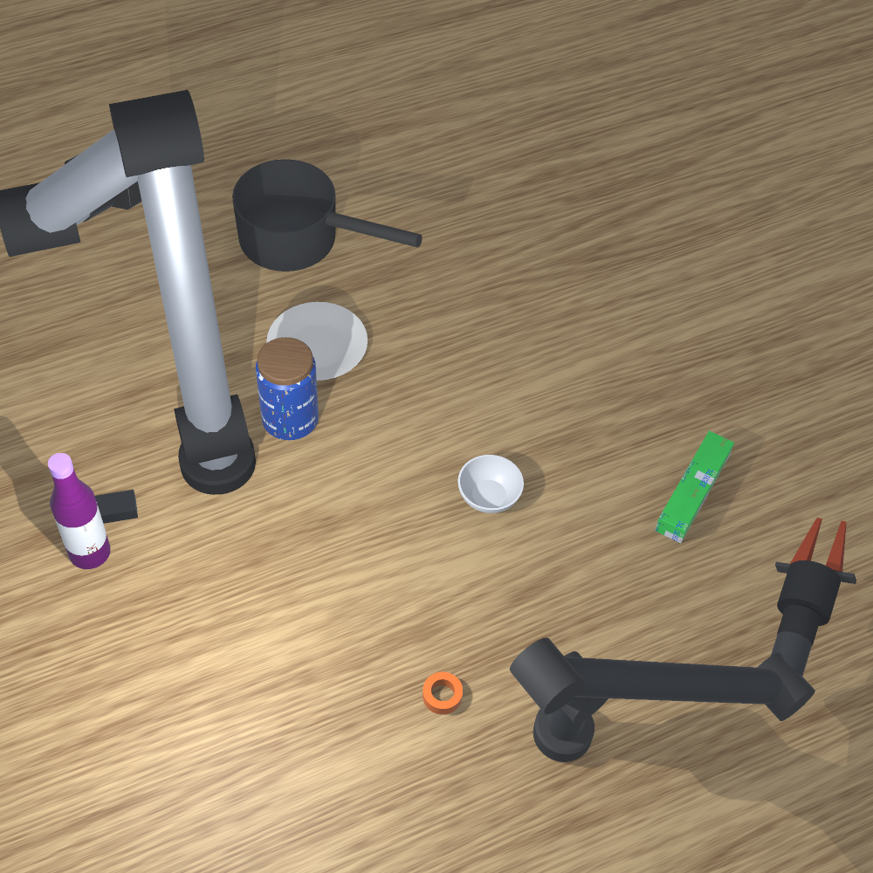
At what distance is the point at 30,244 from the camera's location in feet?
5.833

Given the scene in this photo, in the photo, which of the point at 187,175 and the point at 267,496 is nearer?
the point at 187,175

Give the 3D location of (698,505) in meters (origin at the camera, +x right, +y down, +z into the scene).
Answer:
(0.386, 0.102, 2.026)

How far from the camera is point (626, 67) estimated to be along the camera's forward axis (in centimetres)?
263.2

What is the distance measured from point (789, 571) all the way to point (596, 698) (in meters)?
0.364

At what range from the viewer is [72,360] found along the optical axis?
7.161 feet

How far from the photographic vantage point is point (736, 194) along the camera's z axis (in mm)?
2448

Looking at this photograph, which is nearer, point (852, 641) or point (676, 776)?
point (676, 776)

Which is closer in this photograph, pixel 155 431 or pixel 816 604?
pixel 816 604

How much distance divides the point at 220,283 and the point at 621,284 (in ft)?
2.200

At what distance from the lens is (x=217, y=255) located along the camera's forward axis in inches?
91.35

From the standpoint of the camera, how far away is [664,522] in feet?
6.599

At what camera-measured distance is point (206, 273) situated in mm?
1777

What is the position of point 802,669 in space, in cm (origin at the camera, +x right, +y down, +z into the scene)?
(48.0, 30.5, 180.3)

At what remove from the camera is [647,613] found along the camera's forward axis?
1.962 meters

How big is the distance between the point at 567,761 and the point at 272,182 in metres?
1.112

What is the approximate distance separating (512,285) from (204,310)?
2.188 ft
